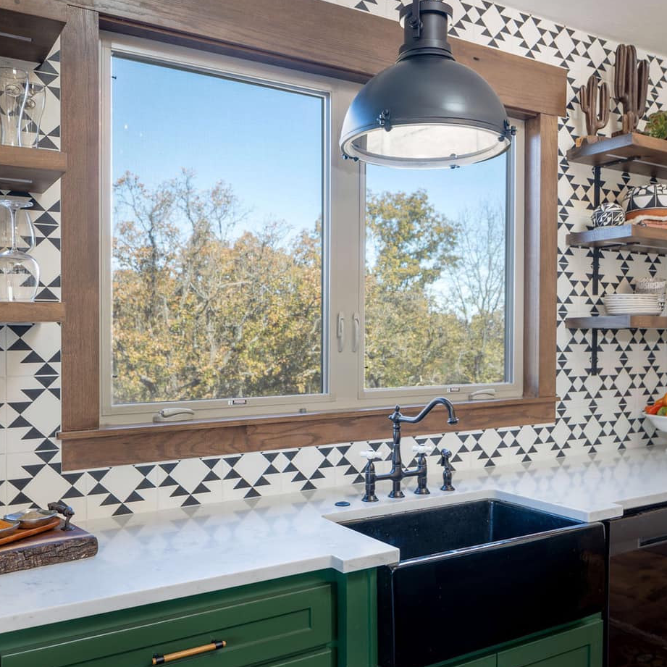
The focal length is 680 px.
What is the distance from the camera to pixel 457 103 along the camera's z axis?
1.46 metres

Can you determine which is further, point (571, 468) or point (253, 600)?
point (571, 468)

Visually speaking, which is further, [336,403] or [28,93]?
[336,403]

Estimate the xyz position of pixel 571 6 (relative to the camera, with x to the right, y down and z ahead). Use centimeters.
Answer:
(94, -130, 269)

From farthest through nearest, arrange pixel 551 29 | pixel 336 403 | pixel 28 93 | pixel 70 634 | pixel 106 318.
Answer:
pixel 551 29 > pixel 336 403 > pixel 106 318 > pixel 28 93 > pixel 70 634

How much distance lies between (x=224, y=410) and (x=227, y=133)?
2.96 ft

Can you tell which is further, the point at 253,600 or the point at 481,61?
the point at 481,61

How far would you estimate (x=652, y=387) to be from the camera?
123 inches

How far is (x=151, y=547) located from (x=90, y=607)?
35 cm

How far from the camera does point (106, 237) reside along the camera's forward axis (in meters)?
1.99

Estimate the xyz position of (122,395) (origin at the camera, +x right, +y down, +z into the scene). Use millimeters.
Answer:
(-627, 183, 2025)

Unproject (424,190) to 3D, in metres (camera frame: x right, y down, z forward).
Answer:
(0.35, -0.55, 2.61)

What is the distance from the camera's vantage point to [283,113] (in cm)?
232

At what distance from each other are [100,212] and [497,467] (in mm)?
1705

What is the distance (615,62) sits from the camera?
2.90 meters

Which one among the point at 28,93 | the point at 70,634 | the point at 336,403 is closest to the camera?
the point at 70,634

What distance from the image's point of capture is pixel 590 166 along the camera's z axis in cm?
293

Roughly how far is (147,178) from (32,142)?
0.47 metres

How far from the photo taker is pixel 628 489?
7.34 feet

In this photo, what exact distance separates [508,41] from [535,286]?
98 cm

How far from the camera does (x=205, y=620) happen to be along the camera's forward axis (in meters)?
1.40

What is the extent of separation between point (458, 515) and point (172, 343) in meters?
1.06

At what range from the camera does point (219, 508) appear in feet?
6.58
